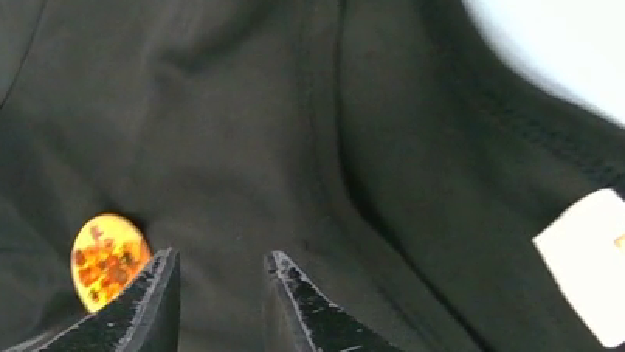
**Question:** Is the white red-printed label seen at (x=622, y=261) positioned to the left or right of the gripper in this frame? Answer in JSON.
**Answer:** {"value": "right"}

